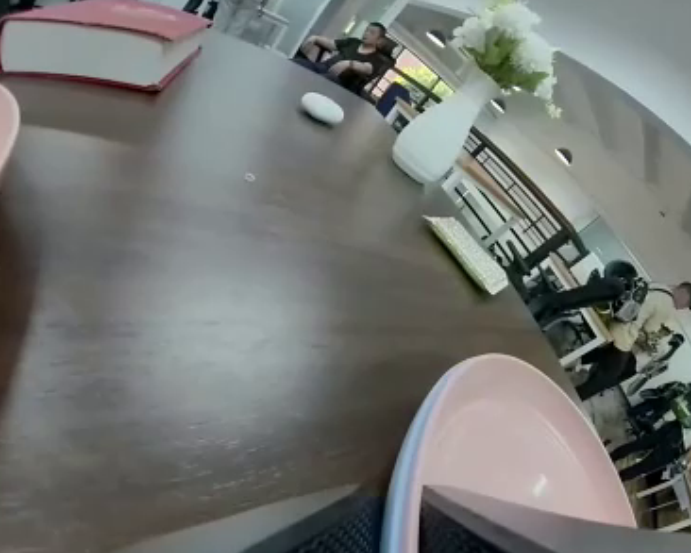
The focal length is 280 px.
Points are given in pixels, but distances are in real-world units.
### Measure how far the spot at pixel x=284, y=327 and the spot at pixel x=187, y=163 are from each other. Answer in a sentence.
The actual distance between the spot at pixel x=284, y=327 and the spot at pixel x=187, y=163 is close to 14 cm.

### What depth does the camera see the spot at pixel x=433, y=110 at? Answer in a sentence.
The range from the camera to the spot at pixel x=433, y=110 is 44 cm.

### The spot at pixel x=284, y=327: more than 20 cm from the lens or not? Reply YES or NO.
NO

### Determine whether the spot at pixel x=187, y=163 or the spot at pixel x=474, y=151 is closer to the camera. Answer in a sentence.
Measured from the camera, the closer of the spot at pixel x=187, y=163 and the spot at pixel x=474, y=151 is the spot at pixel x=187, y=163.

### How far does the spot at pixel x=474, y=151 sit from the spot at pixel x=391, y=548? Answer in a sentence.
As the crow flies, the spot at pixel x=391, y=548 to the spot at pixel x=474, y=151 is 339 cm.

